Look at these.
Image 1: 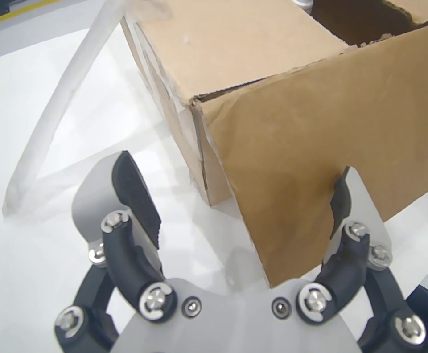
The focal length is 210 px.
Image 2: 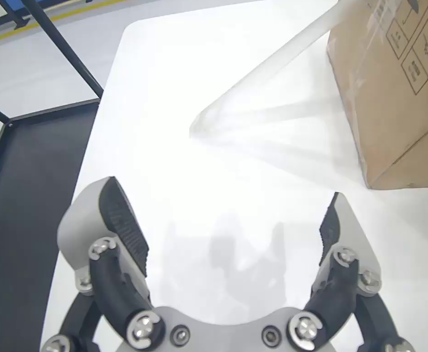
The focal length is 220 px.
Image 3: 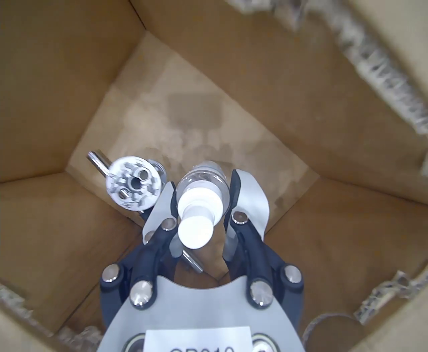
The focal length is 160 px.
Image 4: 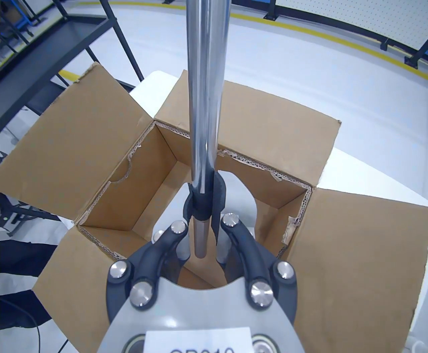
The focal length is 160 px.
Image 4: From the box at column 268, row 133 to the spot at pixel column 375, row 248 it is 19.8 centimetres.
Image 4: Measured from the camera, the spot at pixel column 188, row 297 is 6.2 centimetres away.
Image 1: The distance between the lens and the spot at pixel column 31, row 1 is 155.9 centimetres.
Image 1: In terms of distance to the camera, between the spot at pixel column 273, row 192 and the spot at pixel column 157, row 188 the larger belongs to the spot at pixel column 157, row 188.
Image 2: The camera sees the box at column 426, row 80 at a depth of 13.4 centimetres.
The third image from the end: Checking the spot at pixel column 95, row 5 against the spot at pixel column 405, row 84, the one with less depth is the spot at pixel column 405, row 84.
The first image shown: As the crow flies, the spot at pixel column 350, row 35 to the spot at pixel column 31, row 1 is 239.0 centimetres.
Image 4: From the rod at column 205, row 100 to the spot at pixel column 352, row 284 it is 23.1 centimetres.
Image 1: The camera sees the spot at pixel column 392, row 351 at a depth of 5.9 centimetres.
